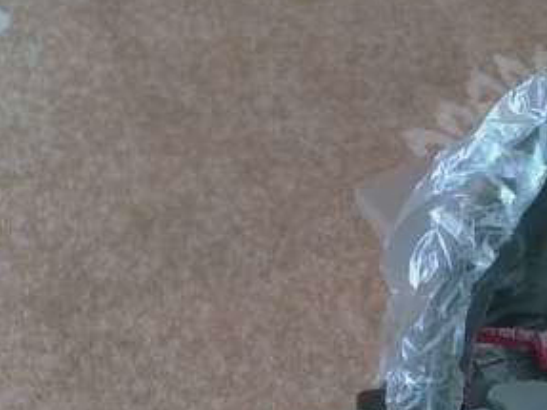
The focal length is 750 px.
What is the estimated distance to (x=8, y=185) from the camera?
0.547 metres

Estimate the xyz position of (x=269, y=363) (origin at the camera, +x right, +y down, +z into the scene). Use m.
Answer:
(-0.002, 0.104, 0.493)

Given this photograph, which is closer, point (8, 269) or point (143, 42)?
point (8, 269)

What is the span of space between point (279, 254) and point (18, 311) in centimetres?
17.4

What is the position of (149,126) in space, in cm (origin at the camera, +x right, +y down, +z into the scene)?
(-9.2, -5.9, 58.8)

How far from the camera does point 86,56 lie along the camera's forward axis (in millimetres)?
620

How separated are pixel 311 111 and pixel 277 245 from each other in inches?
5.09

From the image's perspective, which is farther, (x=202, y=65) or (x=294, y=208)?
(x=202, y=65)

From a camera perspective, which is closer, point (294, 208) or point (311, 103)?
point (294, 208)

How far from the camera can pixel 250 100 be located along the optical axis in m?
0.614

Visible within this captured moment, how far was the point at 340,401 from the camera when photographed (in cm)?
48.4

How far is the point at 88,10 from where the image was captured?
647 millimetres

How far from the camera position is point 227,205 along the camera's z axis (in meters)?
0.557

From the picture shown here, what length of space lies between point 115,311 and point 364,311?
167 mm

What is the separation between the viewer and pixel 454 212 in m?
0.170

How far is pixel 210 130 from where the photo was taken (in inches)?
23.36

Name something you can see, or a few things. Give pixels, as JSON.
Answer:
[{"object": "crinkled clear liner", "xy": [517, 143]}]

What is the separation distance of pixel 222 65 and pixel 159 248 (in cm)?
17.9
